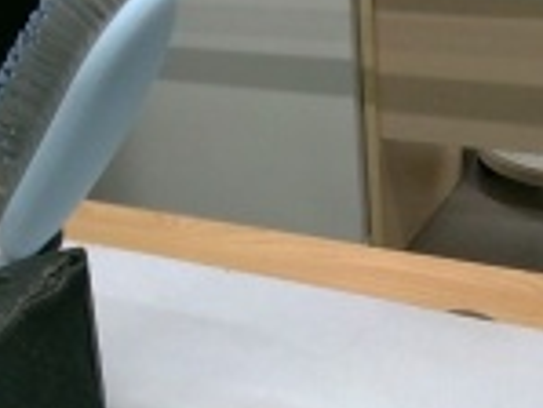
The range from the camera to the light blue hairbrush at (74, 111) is 0.9 feet.
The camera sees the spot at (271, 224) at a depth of 5.7 feet.
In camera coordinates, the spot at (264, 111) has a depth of 5.4 feet.
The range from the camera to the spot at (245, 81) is 5.4 feet.
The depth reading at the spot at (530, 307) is 1.5 feet.
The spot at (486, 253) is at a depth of 5.7 feet.
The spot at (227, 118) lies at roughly 5.6 feet from the camera.
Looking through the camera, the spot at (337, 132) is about 5.2 feet away.
